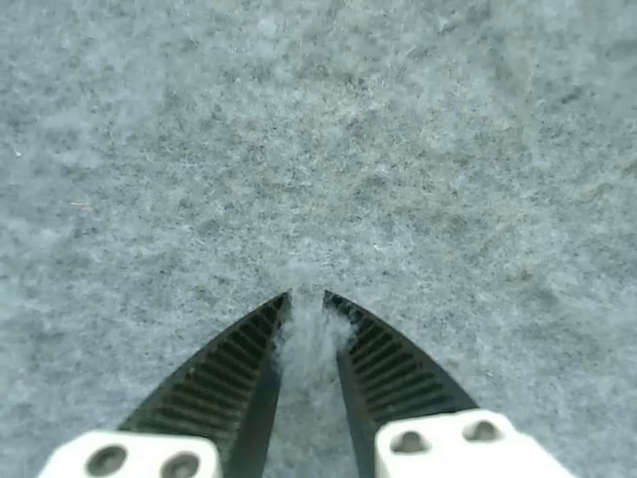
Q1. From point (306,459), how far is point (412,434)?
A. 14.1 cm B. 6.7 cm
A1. B

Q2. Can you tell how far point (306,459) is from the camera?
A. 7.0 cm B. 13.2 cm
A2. B

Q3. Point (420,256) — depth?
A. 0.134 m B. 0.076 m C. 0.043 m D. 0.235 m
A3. A

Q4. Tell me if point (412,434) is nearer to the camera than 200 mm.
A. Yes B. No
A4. A

